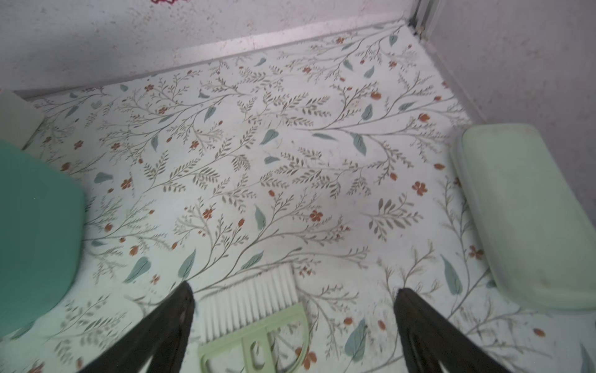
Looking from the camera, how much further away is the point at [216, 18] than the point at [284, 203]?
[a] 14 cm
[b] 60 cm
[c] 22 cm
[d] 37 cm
[a] 14 cm

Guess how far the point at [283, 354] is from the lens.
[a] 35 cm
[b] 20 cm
[b] 20 cm

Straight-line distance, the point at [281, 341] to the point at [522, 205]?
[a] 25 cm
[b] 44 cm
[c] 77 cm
[a] 25 cm

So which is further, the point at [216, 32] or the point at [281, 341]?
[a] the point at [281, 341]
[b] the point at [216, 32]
[b] the point at [216, 32]

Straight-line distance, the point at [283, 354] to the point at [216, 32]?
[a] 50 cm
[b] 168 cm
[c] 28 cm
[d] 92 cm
[a] 50 cm

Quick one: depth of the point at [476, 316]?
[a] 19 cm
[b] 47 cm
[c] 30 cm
[a] 19 cm

